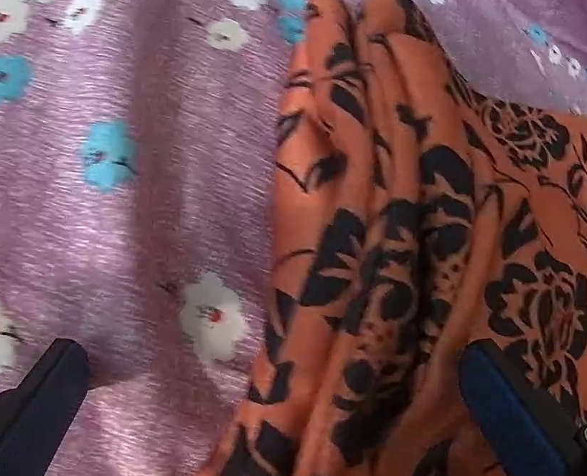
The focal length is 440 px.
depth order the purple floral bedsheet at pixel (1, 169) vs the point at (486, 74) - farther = The point at (486, 74)
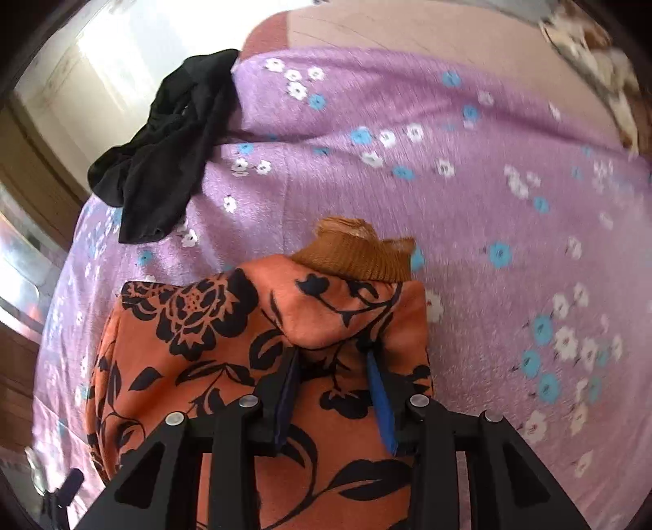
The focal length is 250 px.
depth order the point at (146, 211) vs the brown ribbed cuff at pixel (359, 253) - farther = The point at (146, 211)
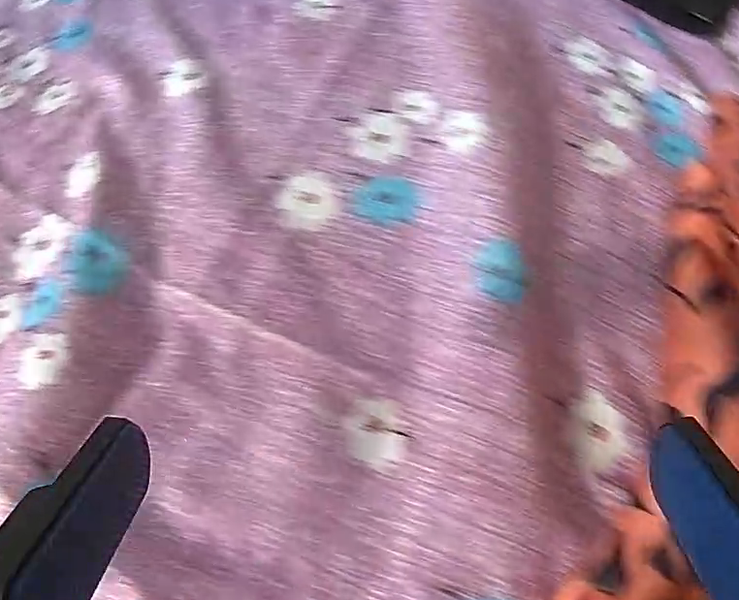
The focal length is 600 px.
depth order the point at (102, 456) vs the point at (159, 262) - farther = The point at (159, 262)
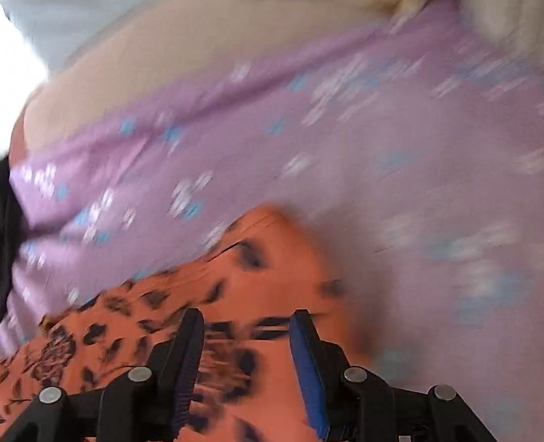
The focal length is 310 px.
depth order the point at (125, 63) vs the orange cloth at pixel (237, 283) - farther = The point at (125, 63)
